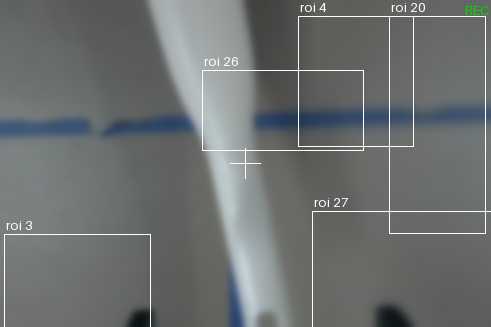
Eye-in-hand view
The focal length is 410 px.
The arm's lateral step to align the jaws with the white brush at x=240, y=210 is nine millimetres left.
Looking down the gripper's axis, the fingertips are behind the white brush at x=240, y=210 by thirty-one millimetres.
